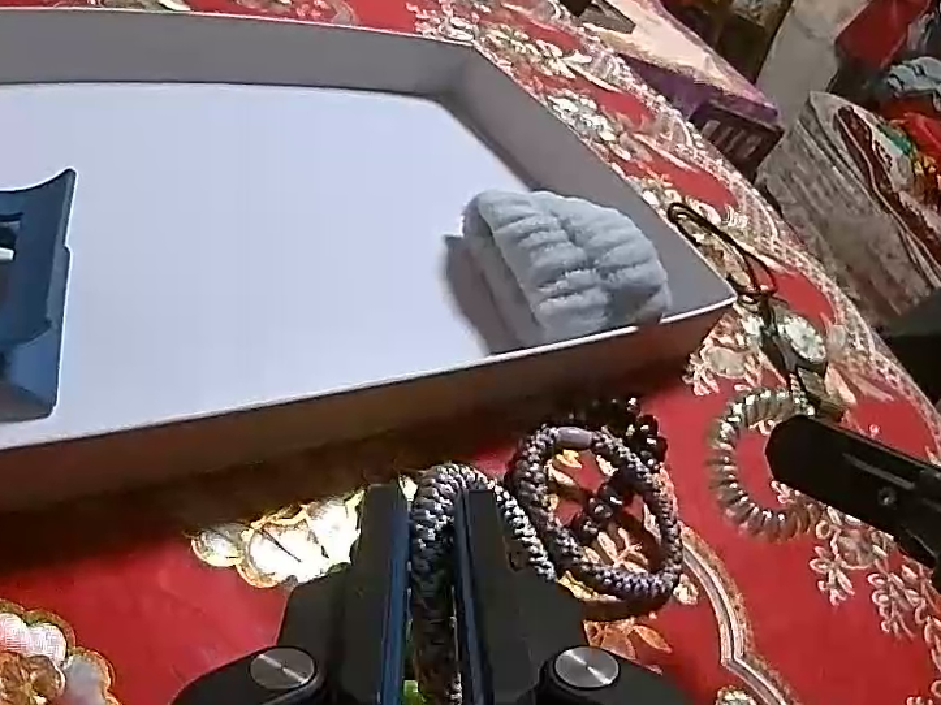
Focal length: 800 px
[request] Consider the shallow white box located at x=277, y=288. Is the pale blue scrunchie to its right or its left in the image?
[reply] Right.
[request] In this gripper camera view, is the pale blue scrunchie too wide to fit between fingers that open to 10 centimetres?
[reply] Nope.
